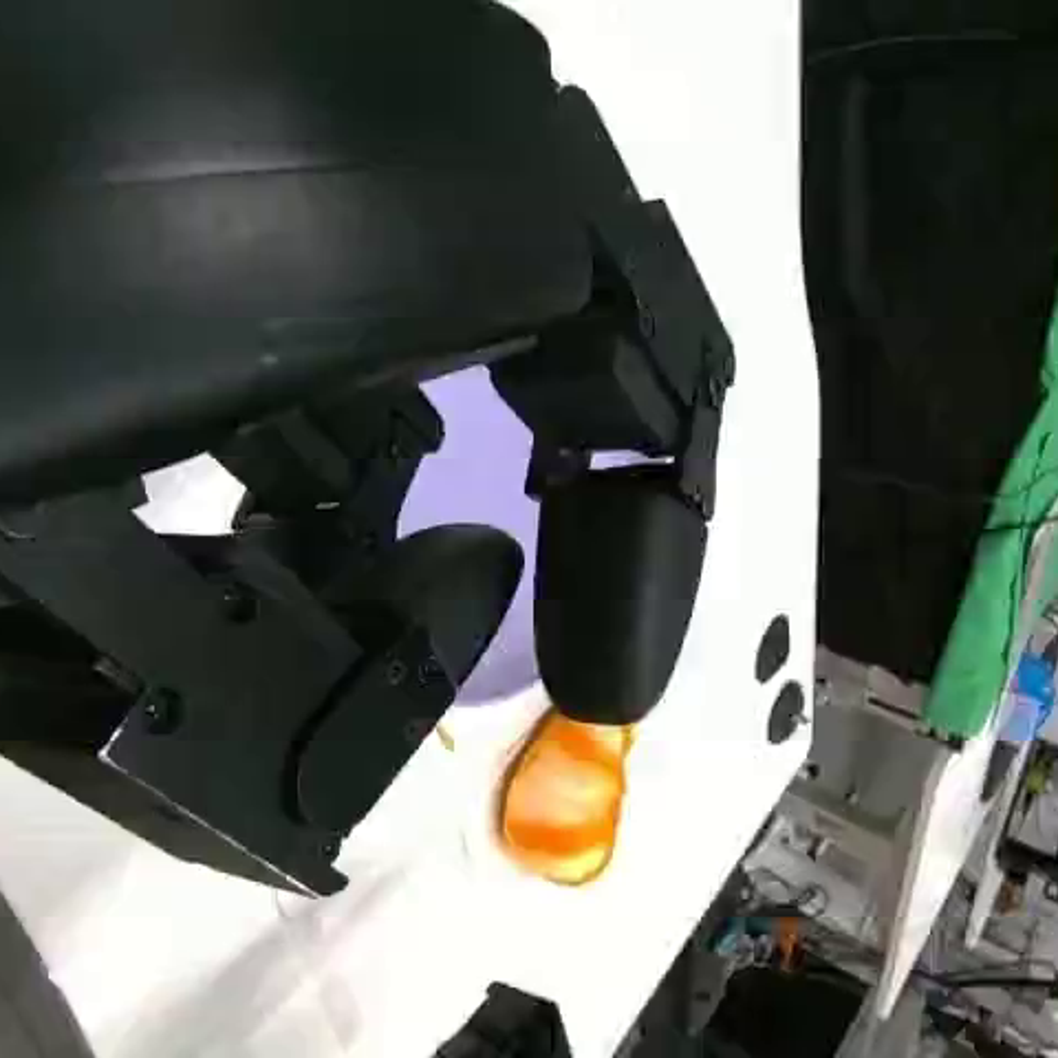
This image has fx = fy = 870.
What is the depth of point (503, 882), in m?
0.454
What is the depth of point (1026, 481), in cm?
87.4
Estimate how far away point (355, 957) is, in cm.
37.3
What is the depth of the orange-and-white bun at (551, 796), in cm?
45.7
